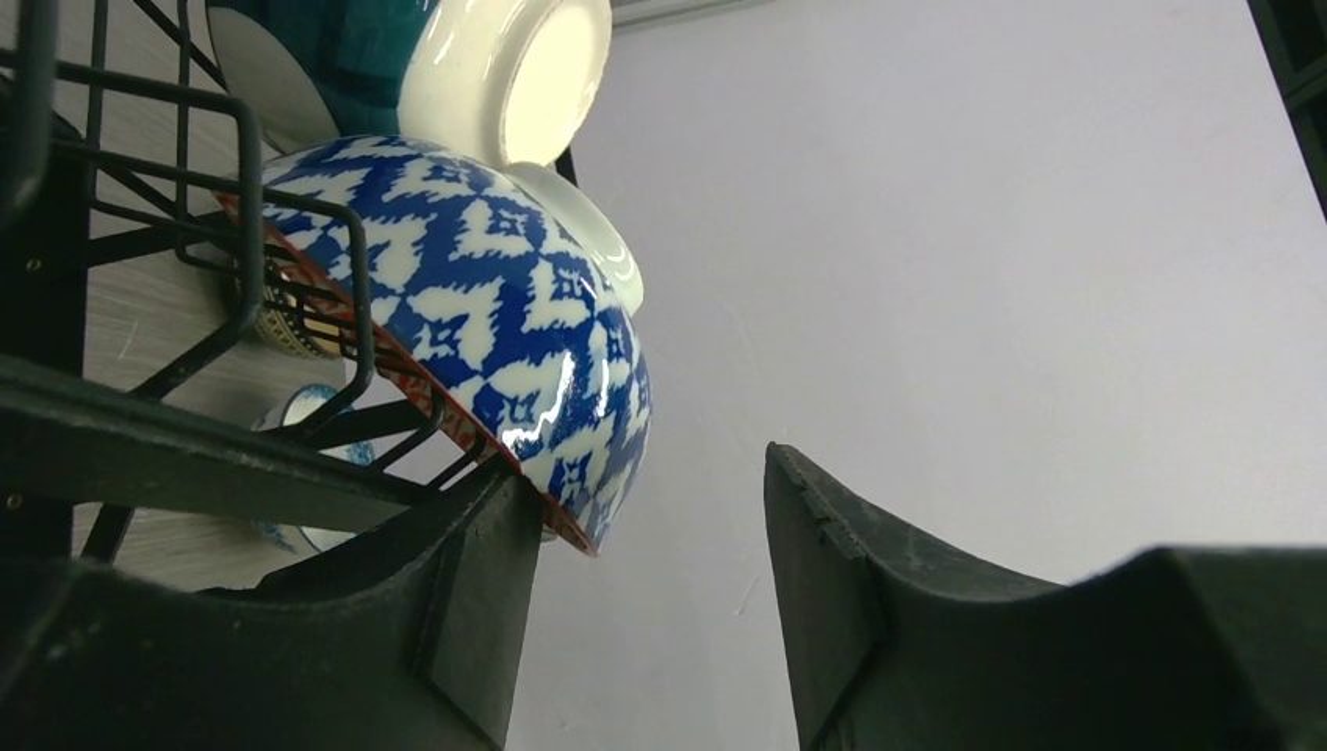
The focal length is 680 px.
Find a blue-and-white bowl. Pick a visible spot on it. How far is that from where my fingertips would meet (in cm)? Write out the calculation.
Where the fingertips would meet: pixel (651, 461), depth ≈ 14.9 cm
Blue-and-white bowl: pixel (499, 305), depth ≈ 11.2 cm
Forward = object depth - fingertip depth = 11.2 - 14.9 = -3.7 cm
Right of the fingertips ≈ -2.5 cm
Down from the fingertips ≈ -3.0 cm
Distance = sqrt(forward^2 + right^2 + down^2) = sqrt((-3.7)^2 + (-2.5)^2 + (-3.0)^2) = 5.4 cm
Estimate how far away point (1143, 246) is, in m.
0.63
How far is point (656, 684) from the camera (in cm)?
59.8
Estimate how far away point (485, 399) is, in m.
0.11
